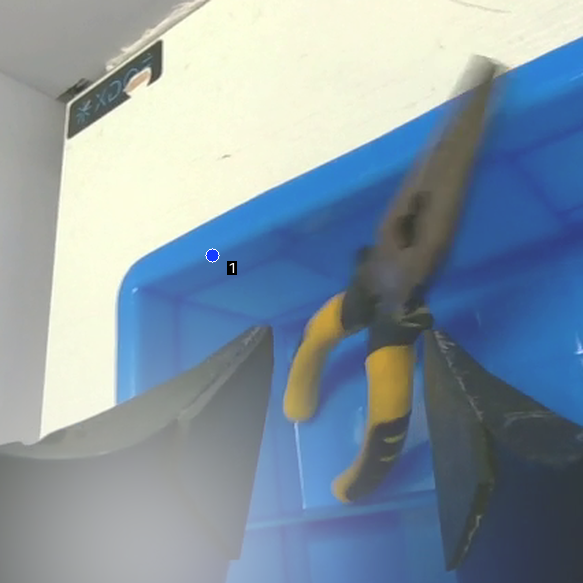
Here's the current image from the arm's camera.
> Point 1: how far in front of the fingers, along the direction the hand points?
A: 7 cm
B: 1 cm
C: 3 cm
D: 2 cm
C
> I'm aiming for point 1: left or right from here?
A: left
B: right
A
